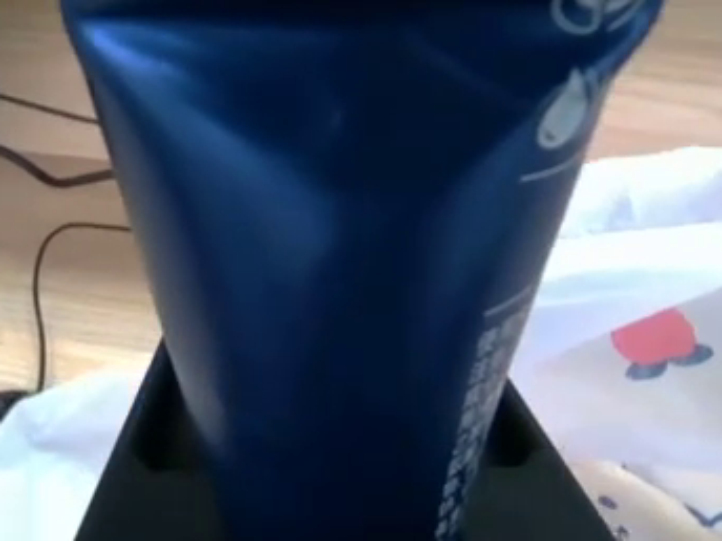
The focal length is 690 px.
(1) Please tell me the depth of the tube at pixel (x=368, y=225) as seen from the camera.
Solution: ~4.7cm.
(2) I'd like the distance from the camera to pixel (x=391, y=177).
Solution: ~4.6cm.
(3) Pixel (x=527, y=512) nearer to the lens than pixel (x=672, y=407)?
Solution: Yes.
